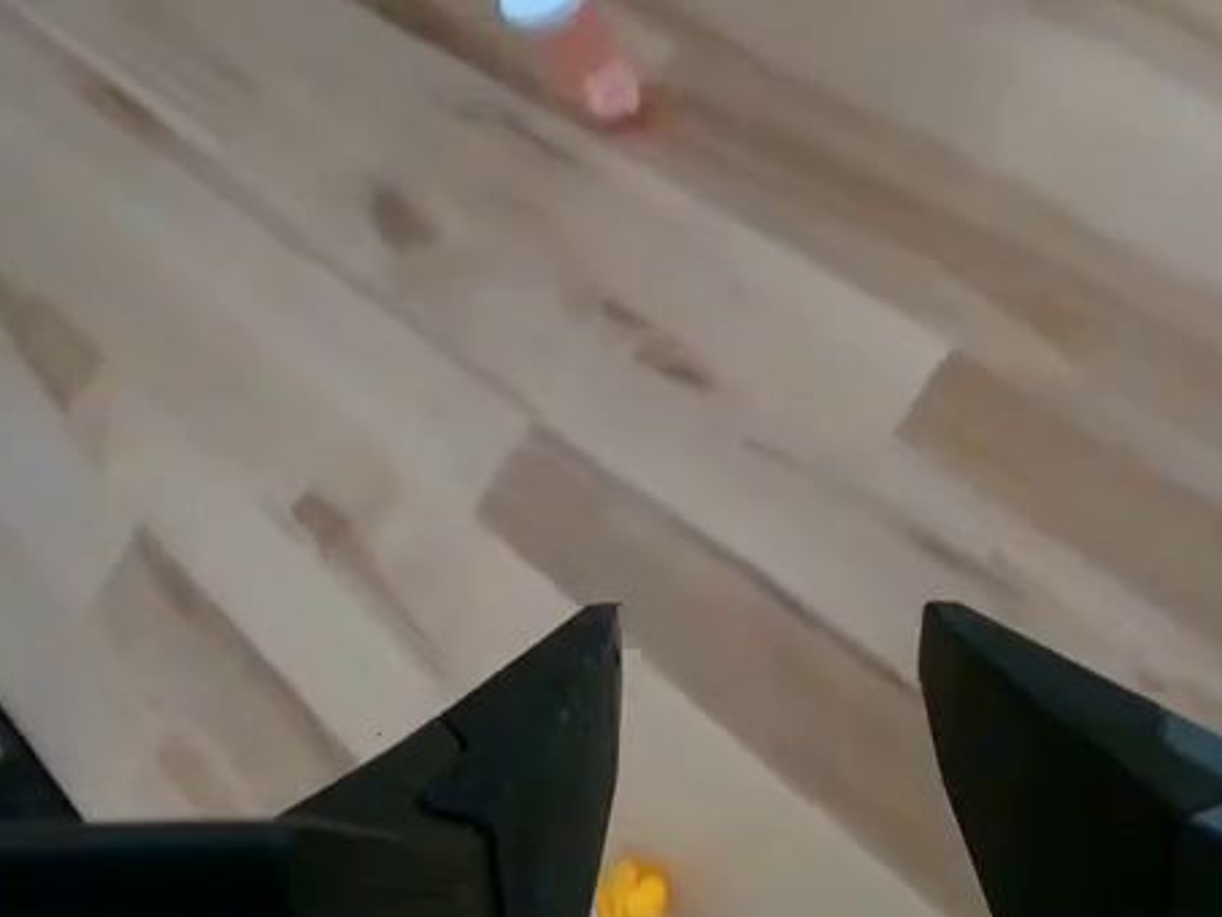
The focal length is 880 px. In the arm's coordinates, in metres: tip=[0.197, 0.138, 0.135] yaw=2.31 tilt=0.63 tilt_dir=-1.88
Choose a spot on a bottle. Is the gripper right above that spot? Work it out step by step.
Bottle: pixel (590, 71)
Going straight down, the gripper lands at: (921, 640)
Gap right in the image ≈ -0.098 m
Gap up in the image ≈ 0.187 m
Image right, in the arm's axes = (cos(yaw), sin(yaw)) = (cos(2.31), sin(2.31)) = (-0.674, 0.739)
Image up, in the arm's axes = (-sin(yaw), cos(yaw)) = (-0.739, -0.674)
Move = gap right · image right + gap up · image up = -0.098 · (-0.674, 0.739) + 0.187 · (-0.739, -0.674) = (-0.072, -0.198) m
New position = tip + move = (0.197, 0.138) + (-0.072, -0.198) = (0.125, -0.060) m
Distance to move = √((-0.072)² + (-0.198)²) = 0.211 m
Lined up (within 0.02 m)? 0.211 ≥ 0.02, so no
